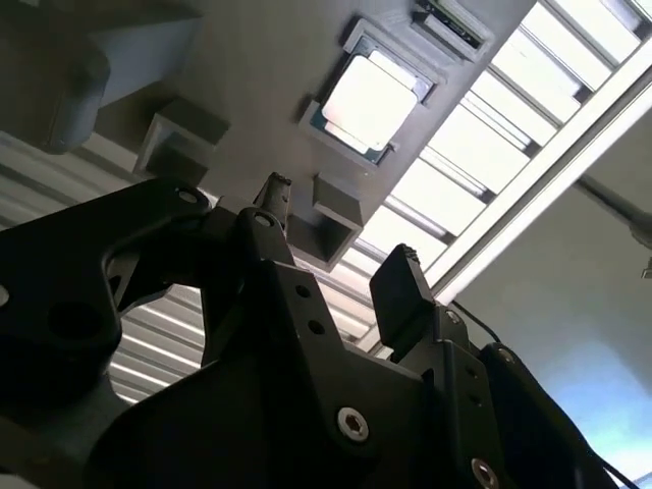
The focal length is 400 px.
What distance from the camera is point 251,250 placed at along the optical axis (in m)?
0.095

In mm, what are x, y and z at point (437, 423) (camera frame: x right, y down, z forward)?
(22, 35, 78)

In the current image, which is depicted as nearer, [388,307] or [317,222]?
[388,307]

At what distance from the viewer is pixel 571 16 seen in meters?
0.217

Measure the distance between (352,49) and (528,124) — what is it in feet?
0.398

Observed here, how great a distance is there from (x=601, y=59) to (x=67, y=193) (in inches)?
13.42

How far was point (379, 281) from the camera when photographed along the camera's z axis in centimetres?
15.2

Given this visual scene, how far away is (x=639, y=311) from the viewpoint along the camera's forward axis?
145.0 cm

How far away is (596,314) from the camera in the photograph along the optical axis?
57.30 inches

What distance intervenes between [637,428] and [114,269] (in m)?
2.449

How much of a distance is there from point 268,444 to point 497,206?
25.6 cm

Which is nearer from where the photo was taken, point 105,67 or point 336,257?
point 105,67

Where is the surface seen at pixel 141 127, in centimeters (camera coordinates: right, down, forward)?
(-11.1, -7.0, 24.2)

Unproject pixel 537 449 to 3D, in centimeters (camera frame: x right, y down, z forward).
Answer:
(4.8, 4.7, 9.0)

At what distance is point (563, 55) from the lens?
0.227m

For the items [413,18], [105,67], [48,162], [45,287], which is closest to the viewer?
[45,287]

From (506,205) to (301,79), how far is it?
16.2 cm

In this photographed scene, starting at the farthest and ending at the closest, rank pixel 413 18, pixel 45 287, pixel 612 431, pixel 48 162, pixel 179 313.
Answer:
1. pixel 612 431
2. pixel 179 313
3. pixel 48 162
4. pixel 413 18
5. pixel 45 287

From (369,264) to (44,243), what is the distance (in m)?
0.246

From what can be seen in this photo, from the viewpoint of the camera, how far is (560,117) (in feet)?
0.807

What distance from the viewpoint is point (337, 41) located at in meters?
0.216

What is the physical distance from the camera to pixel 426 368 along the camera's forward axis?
98 millimetres
